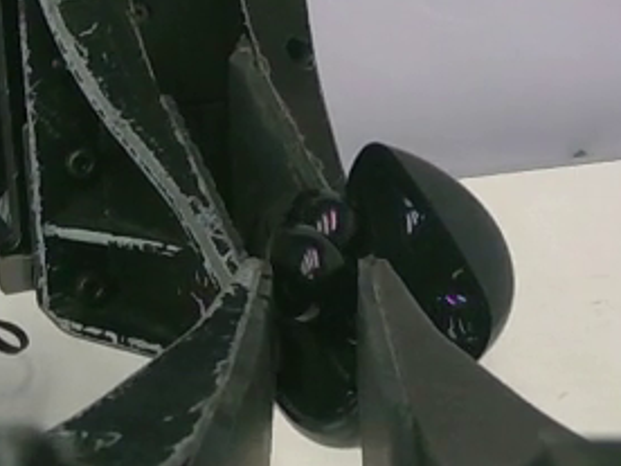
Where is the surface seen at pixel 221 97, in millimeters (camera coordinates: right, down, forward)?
(-23, -35, 227)

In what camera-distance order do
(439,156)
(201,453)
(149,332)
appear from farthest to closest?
(439,156)
(149,332)
(201,453)

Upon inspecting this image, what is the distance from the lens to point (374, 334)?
0.115m

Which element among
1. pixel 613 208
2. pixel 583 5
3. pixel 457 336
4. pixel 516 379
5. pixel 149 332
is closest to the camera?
pixel 457 336

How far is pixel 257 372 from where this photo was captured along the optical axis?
110mm

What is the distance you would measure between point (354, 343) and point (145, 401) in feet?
0.228

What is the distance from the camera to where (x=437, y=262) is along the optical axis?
0.151 m

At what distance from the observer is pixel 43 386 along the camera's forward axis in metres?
0.540

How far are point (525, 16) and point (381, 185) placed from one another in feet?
2.069

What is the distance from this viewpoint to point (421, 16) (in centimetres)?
72.3

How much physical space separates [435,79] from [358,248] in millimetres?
625

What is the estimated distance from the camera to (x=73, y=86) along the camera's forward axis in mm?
204

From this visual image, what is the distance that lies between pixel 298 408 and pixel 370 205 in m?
0.039

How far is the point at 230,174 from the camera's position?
0.221 m

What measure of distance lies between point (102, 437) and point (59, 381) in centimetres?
49.0

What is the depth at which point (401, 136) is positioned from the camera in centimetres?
79.1

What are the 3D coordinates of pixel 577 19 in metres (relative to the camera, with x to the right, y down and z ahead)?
(0.235, -0.188, 0.754)

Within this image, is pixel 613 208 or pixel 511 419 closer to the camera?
pixel 511 419

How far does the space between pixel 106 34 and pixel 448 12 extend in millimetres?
575

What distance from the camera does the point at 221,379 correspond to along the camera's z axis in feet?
0.309

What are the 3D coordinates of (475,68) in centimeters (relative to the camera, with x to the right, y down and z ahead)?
(14.6, -14.5, 76.4)

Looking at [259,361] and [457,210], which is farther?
[457,210]

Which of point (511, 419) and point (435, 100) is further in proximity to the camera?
point (435, 100)
